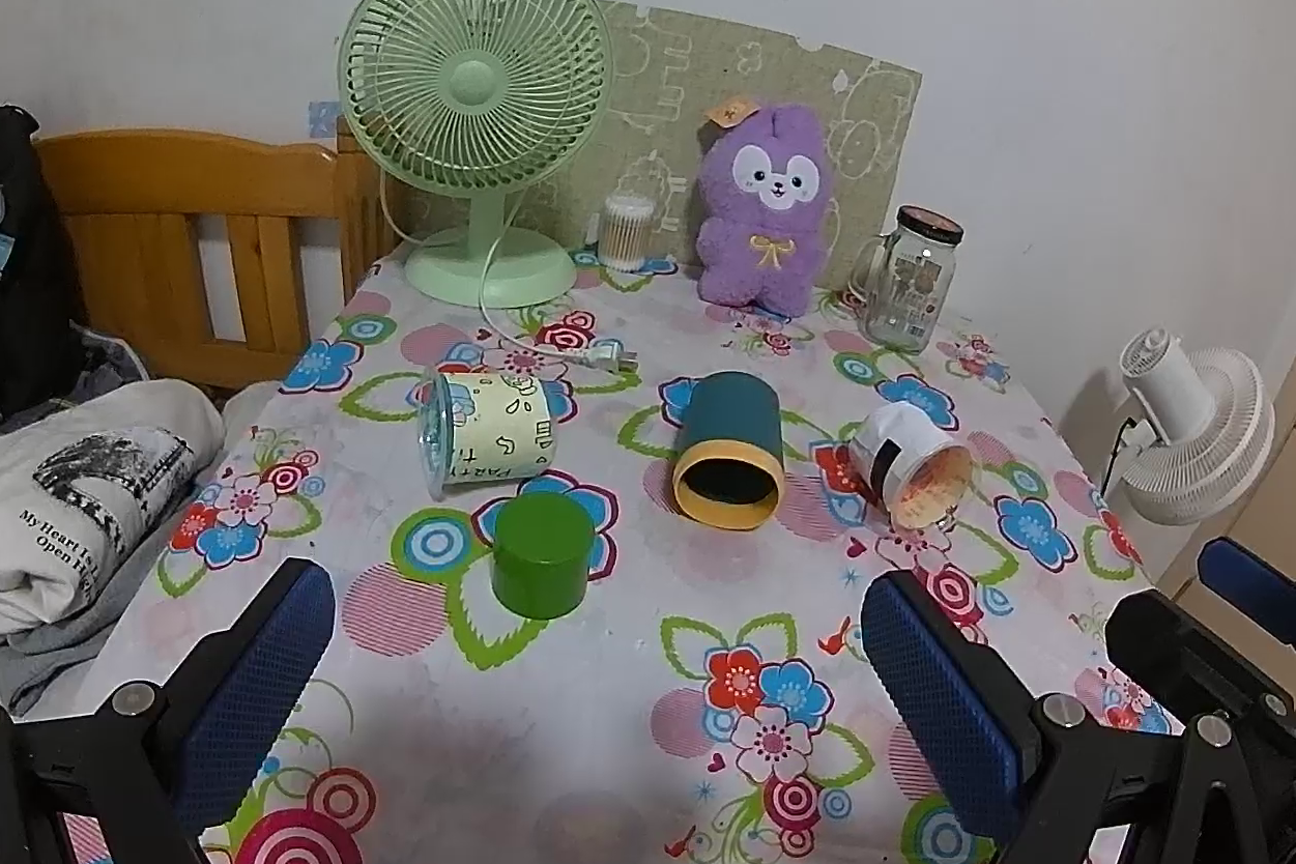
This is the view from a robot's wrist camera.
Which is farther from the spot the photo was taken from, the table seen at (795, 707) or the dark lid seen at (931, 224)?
The dark lid is further away.

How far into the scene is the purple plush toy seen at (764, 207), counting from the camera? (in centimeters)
Approximately 60.5 cm.

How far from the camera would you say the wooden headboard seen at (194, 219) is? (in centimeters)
Around 70.7 cm.

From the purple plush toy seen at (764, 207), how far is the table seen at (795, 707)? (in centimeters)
Best guess: 47.3 cm.

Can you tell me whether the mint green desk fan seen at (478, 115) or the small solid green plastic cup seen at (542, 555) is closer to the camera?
That's the small solid green plastic cup.

